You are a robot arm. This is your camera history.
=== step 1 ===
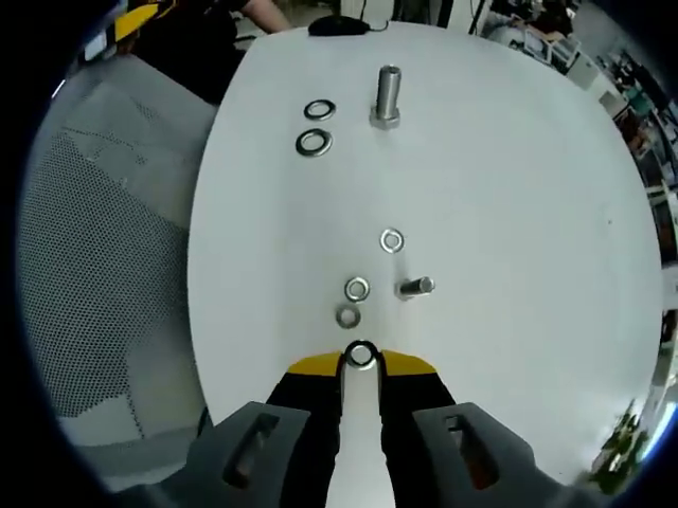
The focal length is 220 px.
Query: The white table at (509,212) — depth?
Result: 183 millimetres
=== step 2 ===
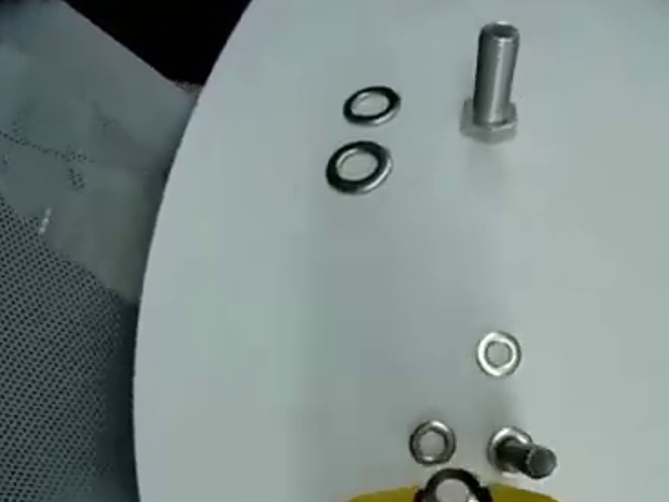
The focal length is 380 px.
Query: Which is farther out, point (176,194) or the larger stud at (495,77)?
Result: point (176,194)
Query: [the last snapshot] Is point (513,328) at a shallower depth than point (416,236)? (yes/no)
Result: yes
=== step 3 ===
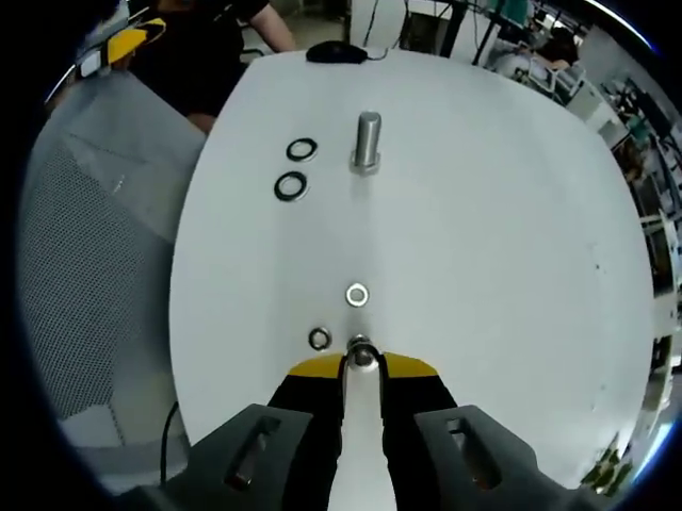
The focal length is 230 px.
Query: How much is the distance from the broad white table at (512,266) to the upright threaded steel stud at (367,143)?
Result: 192 millimetres
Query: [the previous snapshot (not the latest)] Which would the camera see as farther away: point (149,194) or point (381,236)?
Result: point (149,194)
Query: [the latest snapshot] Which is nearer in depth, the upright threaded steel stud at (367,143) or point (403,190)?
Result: the upright threaded steel stud at (367,143)
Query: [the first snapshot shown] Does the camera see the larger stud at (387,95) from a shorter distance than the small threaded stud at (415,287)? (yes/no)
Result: no
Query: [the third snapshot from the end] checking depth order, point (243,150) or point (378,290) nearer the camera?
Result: point (378,290)
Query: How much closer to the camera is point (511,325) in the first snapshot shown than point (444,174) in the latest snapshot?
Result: 59 millimetres
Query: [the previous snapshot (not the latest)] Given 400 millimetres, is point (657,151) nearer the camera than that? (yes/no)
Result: yes
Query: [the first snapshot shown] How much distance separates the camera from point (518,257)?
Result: 174 millimetres
